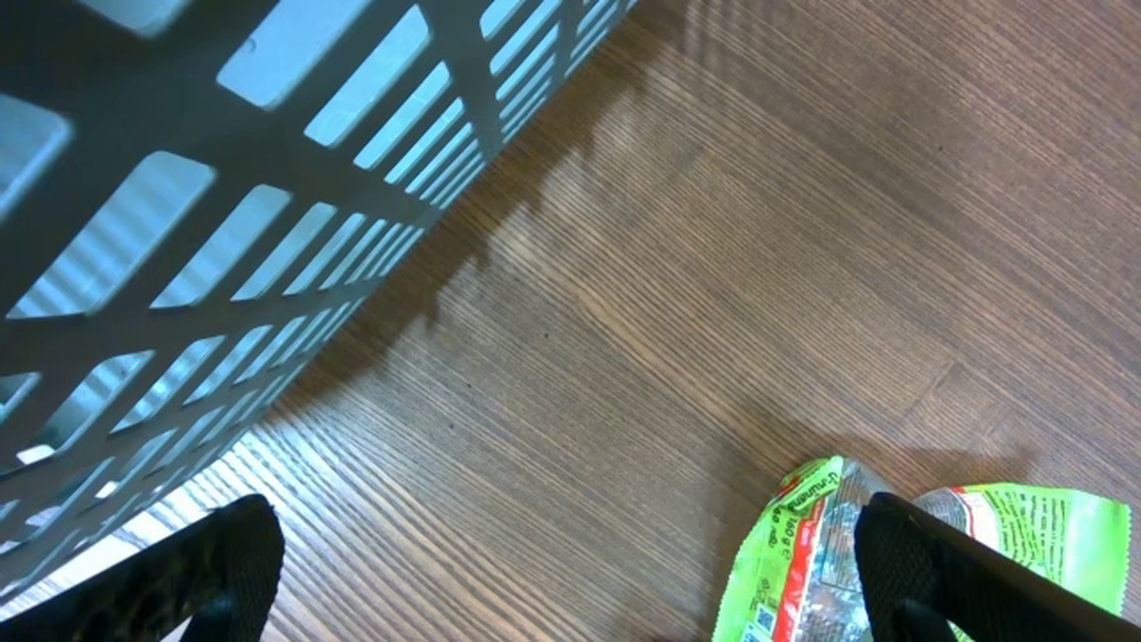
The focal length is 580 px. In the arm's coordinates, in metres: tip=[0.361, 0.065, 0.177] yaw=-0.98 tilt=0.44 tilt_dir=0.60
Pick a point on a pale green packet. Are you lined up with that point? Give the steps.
Pale green packet: at (1056, 528)
Going straight down, the gripper lands at: (571, 385)
Gap right in the image ≈ 0.226 m
Gap up in the image ≈ -0.061 m
Image right, in the arm's axes = (cos(yaw), sin(yaw)) = (cos(-0.98), sin(-0.98)) = (0.557, -0.830)
Image up, in the arm's axes = (-sin(yaw), cos(yaw)) = (0.830, 0.557)
Move = gap right × image right + gap up × image up = 0.226 × (0.557, -0.830) + (-0.061) × (0.830, 0.557) = (0.075, -0.222) m
Target = tip + move = (0.361, 0.065) + (0.075, -0.222) = (0.436, -0.157) m
Length of the move = √(0.075² + (-0.222)²) = 0.234 m
Lined up (within 0.02 m)? 0.234 ≥ 0.02, so no
